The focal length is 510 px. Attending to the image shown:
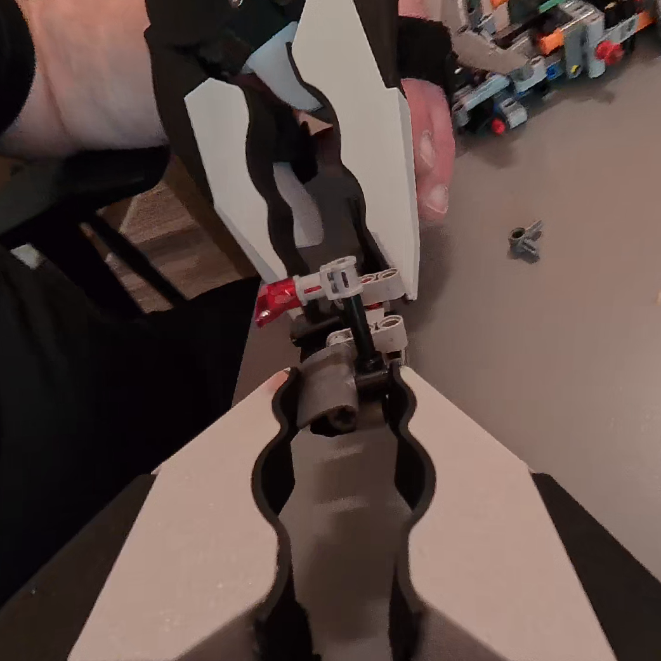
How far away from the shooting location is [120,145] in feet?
1.495

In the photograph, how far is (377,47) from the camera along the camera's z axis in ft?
0.583

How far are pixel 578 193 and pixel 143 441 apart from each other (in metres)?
0.239

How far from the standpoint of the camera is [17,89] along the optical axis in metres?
0.397

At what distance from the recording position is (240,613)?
6.3 centimetres

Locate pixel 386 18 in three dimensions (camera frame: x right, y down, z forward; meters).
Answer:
(0.018, -0.093, 0.177)

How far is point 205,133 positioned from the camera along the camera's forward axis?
0.684 ft

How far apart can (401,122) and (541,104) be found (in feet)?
0.470

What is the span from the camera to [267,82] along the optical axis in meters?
0.223

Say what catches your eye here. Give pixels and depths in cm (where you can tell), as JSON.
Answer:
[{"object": "red spike", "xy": [274, 302], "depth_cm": 12.7}, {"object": "assembly", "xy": [369, 332]}]

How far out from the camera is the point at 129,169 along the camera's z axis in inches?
17.98

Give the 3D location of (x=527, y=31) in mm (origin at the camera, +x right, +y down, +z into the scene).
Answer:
(105, -153, 301)

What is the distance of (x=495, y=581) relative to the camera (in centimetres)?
6.7
